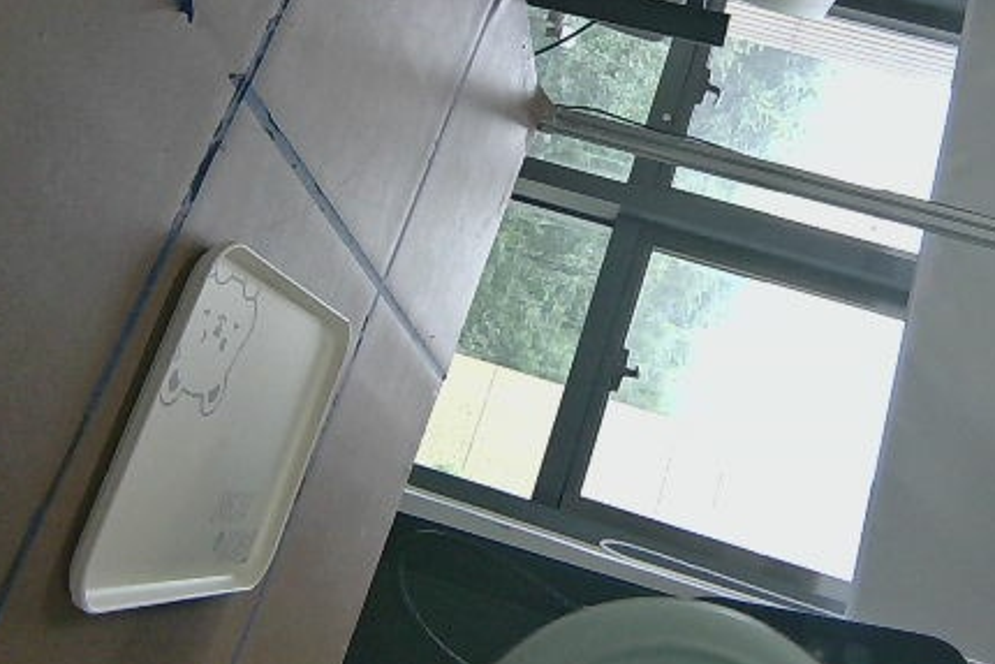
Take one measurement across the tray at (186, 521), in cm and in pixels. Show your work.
Actual span ≈ 22.5 cm
Opposite edges: (153, 605), (288, 278)
Span in pixels = √((288 − 153)² + (605 − 278)²) = 354 px
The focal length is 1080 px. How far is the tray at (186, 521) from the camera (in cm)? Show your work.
Depth = focal length × actual span ÷ span in pixels = 1080 × 22.5 ÷ 354 = 68.6 cm
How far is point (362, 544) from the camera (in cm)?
118.2
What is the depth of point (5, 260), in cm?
46.2
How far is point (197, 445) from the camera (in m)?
0.70
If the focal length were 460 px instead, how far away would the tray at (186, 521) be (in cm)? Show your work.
Depth = focal length × actual span ÷ span in pixels = 460 × 22.5 ÷ 354 = 29.2 cm
